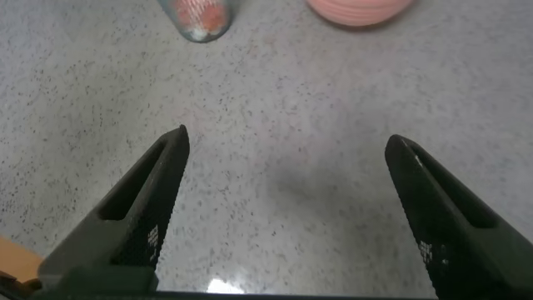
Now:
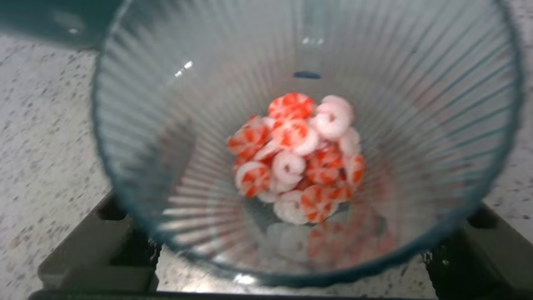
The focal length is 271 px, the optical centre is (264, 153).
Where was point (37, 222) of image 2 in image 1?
[77, 62]
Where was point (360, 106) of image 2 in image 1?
out of view
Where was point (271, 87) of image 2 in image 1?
out of view
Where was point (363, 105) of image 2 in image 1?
out of view
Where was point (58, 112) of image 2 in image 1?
[82, 15]
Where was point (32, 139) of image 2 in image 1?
[70, 28]
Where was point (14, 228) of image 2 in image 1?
[66, 66]
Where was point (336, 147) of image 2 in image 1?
out of view
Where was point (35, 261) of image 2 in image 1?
[79, 77]
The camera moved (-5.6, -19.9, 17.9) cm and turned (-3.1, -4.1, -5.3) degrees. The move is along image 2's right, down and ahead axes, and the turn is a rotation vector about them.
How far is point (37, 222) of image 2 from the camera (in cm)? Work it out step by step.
Match in image 1: (77, 62)
Lens distortion: small
Corrected for the turn = (77, 62) rotated by (3.1, 4.1, 5.3) degrees = (110, 34)
Shift in y = 34 - 222 = -188 px
Pixels from centre = 34 - 153 = -119 px
Depth = (focal length * move down - pixels from centre * move ahead) / shift = (271 * (-19.9) - (-119) * 17.9) / (-188) = (-5392.9 - (-2130.1)) / (-188) = -3262.8 / (-188) = 17.4 cm
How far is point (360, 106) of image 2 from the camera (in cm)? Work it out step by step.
Match in image 1: out of view, so can't triangulate
Depth: about 14.5 cm
